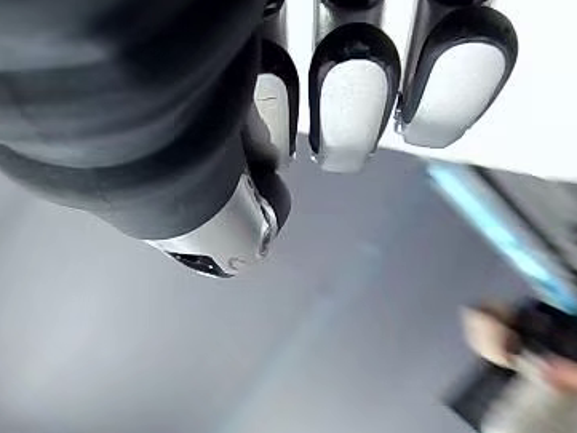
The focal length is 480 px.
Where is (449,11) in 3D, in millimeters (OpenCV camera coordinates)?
(36, -46, 111)

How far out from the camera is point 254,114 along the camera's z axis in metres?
0.122

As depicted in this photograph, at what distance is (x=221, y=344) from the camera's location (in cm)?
147.4

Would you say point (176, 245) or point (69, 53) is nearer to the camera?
point (69, 53)

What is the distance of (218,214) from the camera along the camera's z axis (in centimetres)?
9.3

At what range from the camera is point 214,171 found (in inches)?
3.08

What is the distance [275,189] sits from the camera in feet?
0.445

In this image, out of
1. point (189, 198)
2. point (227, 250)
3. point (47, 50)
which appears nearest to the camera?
point (47, 50)

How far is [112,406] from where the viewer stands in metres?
1.377

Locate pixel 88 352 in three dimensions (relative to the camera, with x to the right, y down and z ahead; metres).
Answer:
(-0.561, 0.382, 1.323)

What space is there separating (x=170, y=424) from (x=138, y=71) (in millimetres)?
1584

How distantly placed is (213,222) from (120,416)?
150.1cm

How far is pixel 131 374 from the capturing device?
1382mm

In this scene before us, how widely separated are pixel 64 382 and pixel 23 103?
58.00 inches

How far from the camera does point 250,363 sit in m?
1.522

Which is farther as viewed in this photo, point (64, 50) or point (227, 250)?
point (227, 250)

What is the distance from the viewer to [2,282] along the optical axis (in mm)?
1208

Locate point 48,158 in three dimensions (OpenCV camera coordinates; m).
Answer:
(-0.032, -0.008, 0.063)

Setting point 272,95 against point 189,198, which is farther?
point 272,95

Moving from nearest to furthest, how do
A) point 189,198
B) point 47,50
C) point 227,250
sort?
point 47,50 < point 189,198 < point 227,250

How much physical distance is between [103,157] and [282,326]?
5.009 feet

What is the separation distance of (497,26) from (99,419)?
60.21 inches
